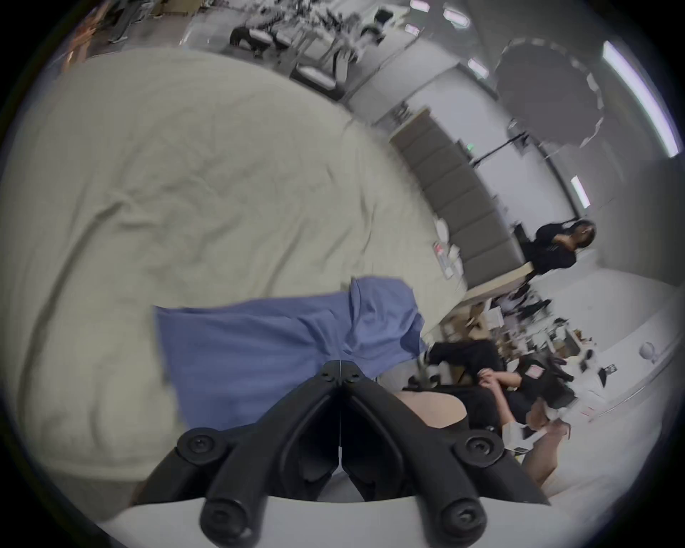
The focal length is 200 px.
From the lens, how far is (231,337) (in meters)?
0.183

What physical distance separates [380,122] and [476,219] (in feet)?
7.805

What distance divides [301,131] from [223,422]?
0.644 m

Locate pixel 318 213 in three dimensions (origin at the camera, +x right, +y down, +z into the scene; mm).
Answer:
(-48, -119, 379)

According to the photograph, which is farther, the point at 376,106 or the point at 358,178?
the point at 376,106

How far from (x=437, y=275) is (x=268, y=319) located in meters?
0.686

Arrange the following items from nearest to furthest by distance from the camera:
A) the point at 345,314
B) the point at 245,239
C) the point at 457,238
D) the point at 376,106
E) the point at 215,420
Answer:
the point at 215,420, the point at 245,239, the point at 345,314, the point at 457,238, the point at 376,106

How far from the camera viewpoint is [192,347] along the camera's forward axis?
0.502ft

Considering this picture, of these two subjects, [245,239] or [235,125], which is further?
[235,125]

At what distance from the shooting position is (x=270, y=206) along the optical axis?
30.6 centimetres

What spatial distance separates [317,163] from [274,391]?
484mm

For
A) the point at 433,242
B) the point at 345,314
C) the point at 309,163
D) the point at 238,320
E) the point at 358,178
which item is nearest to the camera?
the point at 238,320

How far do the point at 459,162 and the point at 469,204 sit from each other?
26.3 cm

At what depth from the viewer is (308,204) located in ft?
1.215

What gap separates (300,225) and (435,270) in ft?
1.915

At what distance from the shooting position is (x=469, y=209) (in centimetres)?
93.1

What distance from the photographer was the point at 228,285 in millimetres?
216

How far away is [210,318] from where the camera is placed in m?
0.178

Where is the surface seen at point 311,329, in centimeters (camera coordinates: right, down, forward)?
(-3.7, 6.5, 23.3)

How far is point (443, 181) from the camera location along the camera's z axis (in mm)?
1008

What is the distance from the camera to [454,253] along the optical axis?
3.139 feet

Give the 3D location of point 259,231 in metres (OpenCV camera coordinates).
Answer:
(-0.121, -0.063, 0.274)
